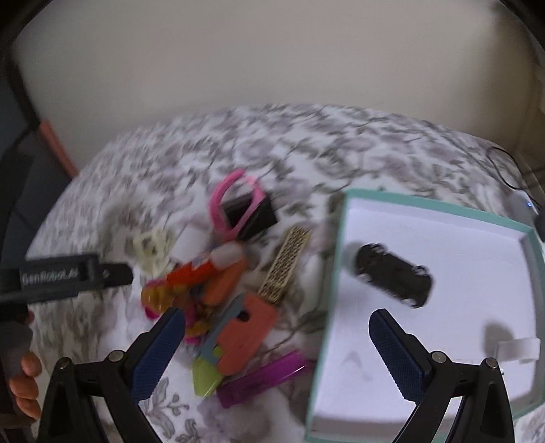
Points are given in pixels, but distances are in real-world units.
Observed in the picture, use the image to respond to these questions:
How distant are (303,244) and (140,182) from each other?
1.148ft

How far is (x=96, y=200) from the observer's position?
39.2cm

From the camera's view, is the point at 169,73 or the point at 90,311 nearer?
the point at 90,311

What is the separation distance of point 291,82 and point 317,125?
16.0 cm

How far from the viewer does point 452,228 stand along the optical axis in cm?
19.8

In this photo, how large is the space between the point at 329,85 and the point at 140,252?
1.570ft

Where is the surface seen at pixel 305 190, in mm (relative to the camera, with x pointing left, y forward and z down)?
(-41, 274, -39)

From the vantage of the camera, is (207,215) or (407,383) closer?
(407,383)

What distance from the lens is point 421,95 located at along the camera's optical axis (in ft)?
1.145

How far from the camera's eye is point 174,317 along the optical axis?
92 millimetres

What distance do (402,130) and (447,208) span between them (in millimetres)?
216

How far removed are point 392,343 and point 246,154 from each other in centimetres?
32.8

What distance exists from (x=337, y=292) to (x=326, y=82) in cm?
44.3

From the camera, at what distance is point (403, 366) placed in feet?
0.203

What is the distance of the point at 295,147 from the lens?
0.335 meters

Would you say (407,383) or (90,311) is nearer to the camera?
(407,383)

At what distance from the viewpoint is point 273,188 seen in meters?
0.287

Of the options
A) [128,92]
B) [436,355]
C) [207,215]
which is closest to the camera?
[436,355]

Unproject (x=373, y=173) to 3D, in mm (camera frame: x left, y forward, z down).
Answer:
(-131, 266, -65)

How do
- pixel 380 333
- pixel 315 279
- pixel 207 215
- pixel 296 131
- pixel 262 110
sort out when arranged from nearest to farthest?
pixel 380 333, pixel 315 279, pixel 207 215, pixel 296 131, pixel 262 110

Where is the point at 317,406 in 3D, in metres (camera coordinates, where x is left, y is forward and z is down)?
(-0.036, 0.126, 0.144)

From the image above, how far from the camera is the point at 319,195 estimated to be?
10.44 inches

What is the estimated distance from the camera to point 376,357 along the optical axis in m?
0.142
